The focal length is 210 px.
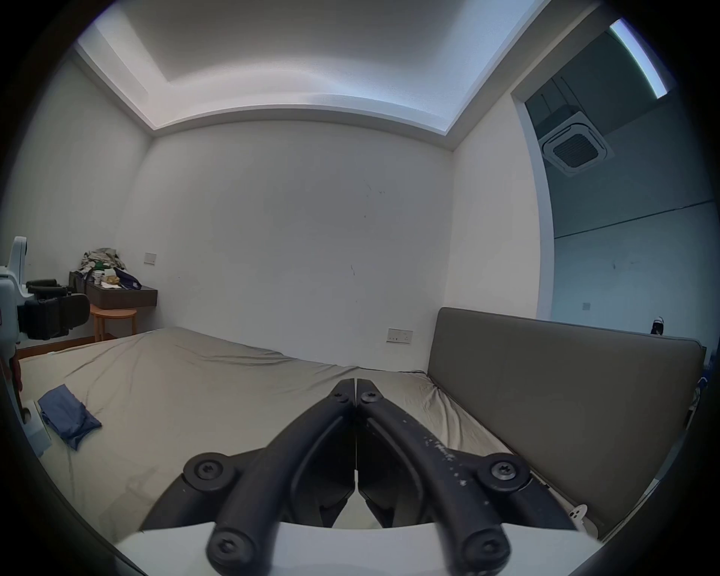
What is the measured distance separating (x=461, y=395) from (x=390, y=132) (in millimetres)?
1947

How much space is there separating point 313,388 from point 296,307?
58.0 cm

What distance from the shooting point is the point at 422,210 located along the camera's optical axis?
1.467 metres

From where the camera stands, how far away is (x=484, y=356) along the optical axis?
32.85 inches

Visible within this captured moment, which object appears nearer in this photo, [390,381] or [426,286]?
[390,381]

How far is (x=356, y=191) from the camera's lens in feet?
4.679

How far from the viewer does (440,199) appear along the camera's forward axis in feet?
4.863

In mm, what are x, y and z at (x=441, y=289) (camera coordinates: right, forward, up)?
(589, 1465, -6)

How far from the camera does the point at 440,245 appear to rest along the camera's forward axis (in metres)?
1.472

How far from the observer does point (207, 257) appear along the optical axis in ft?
4.299

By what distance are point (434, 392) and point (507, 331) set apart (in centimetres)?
60.0

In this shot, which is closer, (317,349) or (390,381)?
(390,381)

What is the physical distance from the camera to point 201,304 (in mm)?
1299

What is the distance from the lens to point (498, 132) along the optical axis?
0.887 m

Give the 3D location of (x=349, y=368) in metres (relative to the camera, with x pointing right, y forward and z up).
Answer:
(-0.070, 1.340, -0.522)

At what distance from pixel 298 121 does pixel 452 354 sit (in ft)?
6.890

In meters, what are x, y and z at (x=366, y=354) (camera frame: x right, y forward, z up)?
(0.045, 1.409, -0.451)

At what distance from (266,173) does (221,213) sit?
0.462m

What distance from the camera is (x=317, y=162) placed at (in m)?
1.403

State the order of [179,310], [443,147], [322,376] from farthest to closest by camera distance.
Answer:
1. [443,147]
2. [179,310]
3. [322,376]

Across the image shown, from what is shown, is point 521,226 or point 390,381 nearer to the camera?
point 521,226

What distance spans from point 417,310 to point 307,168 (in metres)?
1.315

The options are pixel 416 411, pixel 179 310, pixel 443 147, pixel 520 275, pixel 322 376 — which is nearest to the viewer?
pixel 520 275
